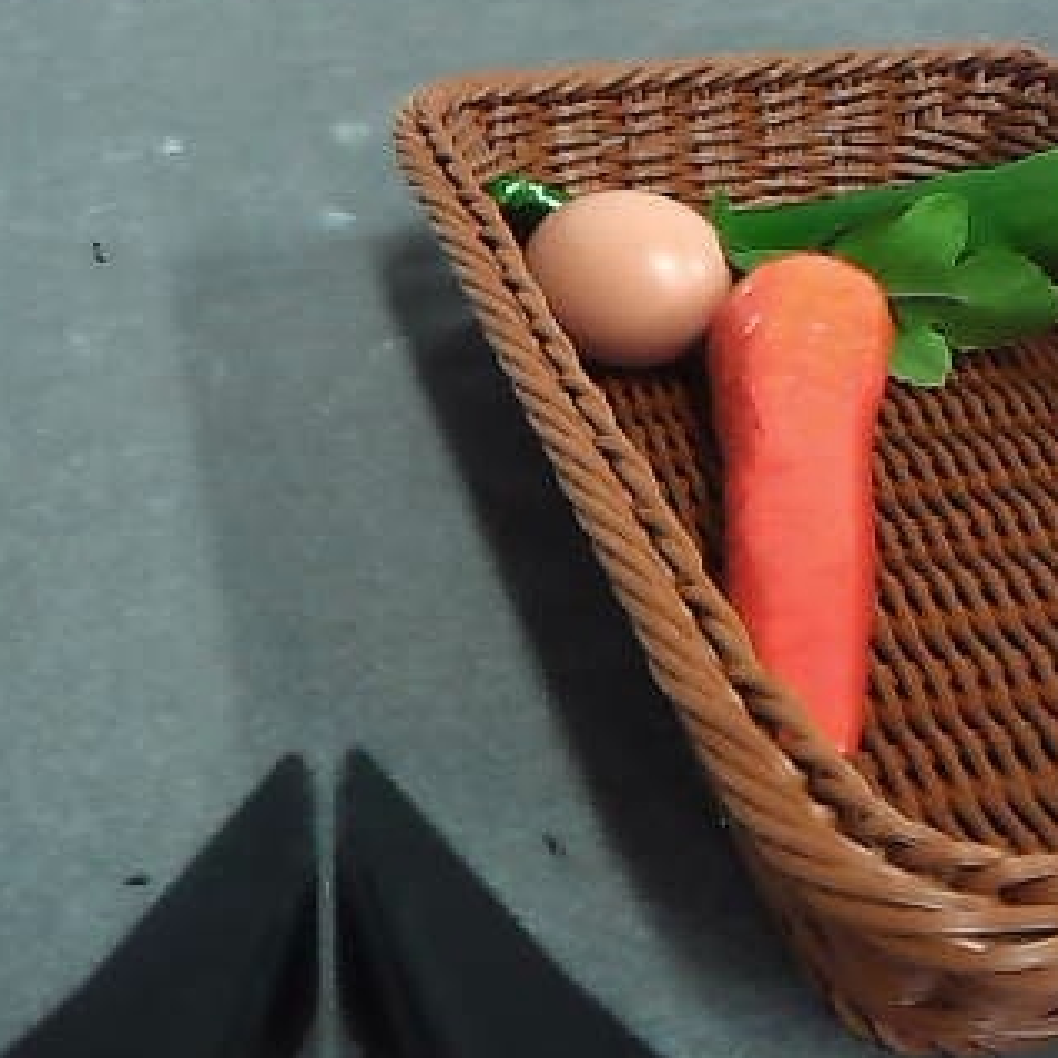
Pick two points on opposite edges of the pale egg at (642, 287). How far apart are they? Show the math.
Real size: about 4.6 cm
Endpoints: (592, 194), (679, 355)
Apparent size = sqrt((679 - 592)^2 + (355 - 194)^2) = 183 px
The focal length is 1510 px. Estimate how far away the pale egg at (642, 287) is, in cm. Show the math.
Depth = focal length * real size / apparent size = 1510 * 4.6 / 183 = 38.0 cm
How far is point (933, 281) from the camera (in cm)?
36.3
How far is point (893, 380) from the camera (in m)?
0.376
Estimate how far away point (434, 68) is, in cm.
60.7
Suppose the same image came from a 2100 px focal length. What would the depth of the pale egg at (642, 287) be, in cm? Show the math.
Depth = focal length * real size / apparent size = 2100 * 4.6 / 183 = 52.8 cm
